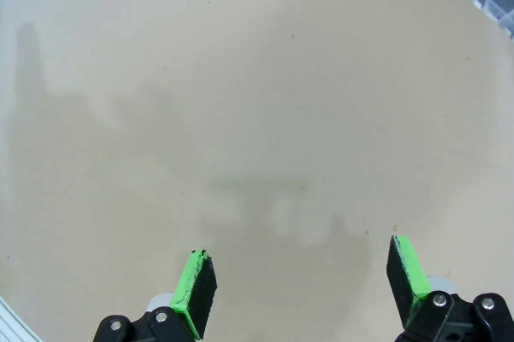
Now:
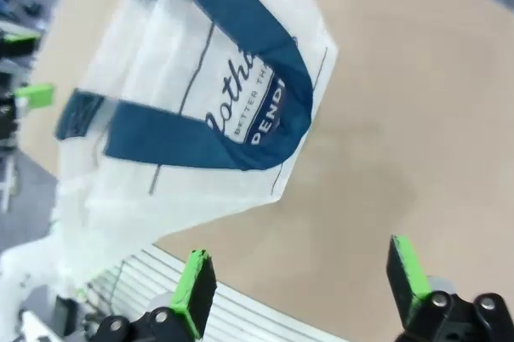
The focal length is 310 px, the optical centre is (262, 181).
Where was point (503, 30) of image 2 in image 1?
[492, 33]
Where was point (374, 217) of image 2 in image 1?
[255, 242]
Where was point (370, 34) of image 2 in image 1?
out of view
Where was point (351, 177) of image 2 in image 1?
[229, 167]
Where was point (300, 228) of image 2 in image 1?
[131, 233]
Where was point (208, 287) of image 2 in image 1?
on the gripper
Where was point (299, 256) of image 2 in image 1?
[122, 279]
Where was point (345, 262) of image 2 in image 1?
hidden
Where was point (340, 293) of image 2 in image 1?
out of view
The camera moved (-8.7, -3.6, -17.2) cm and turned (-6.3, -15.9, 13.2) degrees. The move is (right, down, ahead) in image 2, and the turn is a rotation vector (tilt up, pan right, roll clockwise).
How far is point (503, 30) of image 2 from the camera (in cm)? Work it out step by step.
Match in image 1: (492, 33)
Lens distortion: too large to triangulate
Estimated depth: about 34.5 cm
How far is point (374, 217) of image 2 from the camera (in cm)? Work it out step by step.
Match in image 1: (255, 242)
Lens distortion: too large to triangulate
Estimated depth: about 41.9 cm
